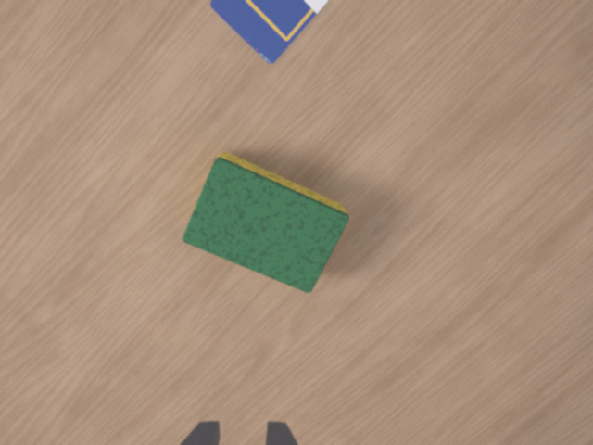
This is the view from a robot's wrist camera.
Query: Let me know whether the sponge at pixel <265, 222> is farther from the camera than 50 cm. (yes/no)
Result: no
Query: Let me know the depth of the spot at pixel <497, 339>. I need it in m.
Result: About 0.362 m.
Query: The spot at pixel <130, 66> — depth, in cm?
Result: It's about 29.0 cm away.
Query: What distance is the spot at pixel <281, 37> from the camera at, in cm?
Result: 28.8 cm, roughly.
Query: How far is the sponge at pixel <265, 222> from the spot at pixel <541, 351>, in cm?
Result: Around 26.1 cm, point to point.
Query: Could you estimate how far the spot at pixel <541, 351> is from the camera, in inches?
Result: Estimated at 14.5 in.
